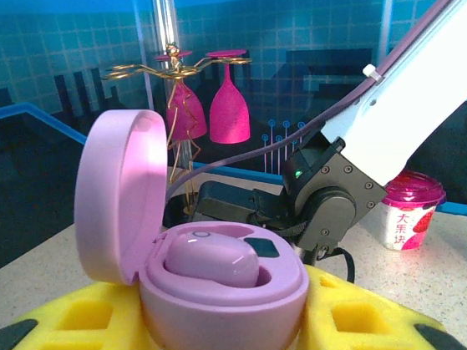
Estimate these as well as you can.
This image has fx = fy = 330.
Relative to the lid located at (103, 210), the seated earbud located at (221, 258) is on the right in the image.
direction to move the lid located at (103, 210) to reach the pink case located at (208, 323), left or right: right
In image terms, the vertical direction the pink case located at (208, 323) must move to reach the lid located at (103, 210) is up.
